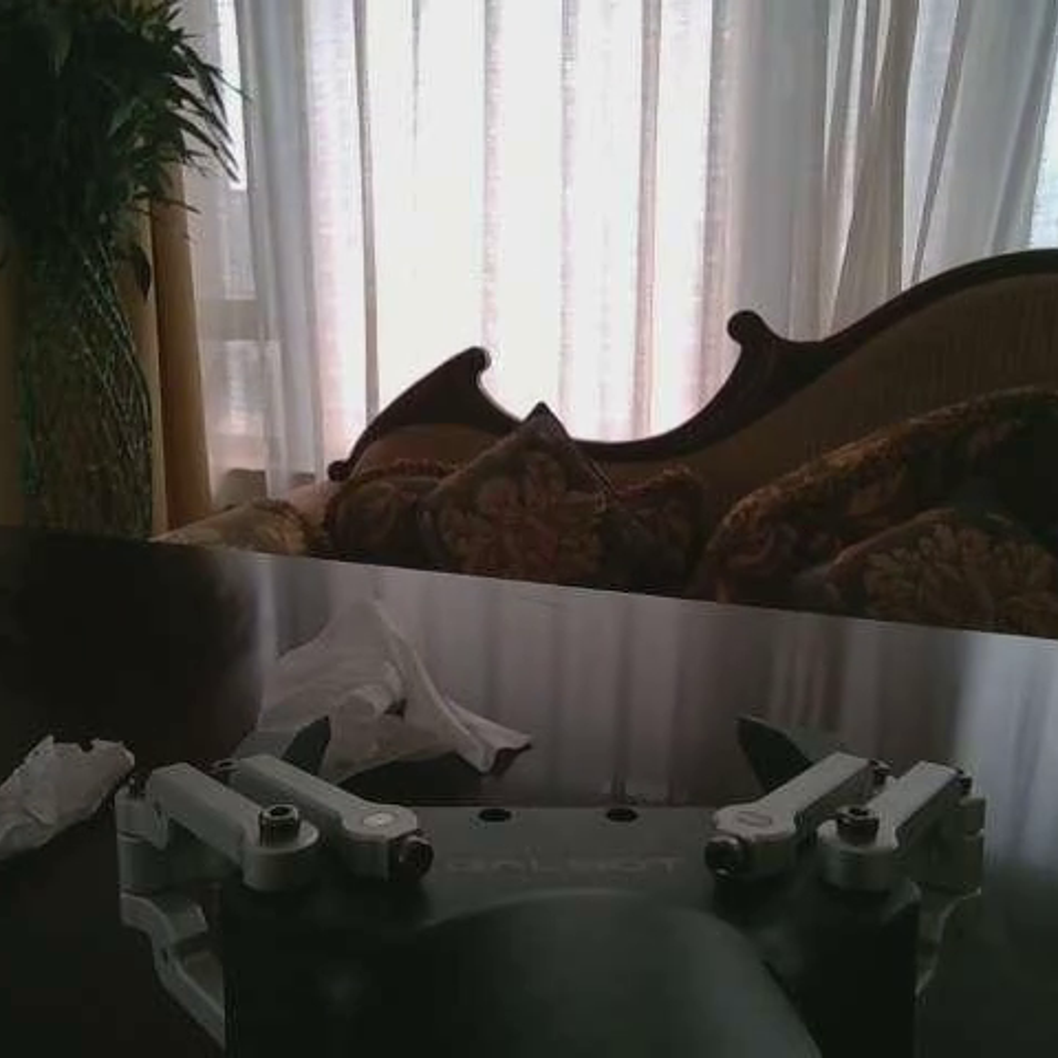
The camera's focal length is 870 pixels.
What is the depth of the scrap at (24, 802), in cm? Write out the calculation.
True size ≈ 2.4 cm
Edges: (9, 778), (50, 841)
Apparent size = √((50 - 9)² + (841 - 778)²) = 75 px
Distance = focal length × true size / apparent size = 870 × 2.4 / 75 = 27.8 cm
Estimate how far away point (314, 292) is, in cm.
255.3
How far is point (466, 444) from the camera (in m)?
1.82
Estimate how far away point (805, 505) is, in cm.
138.9
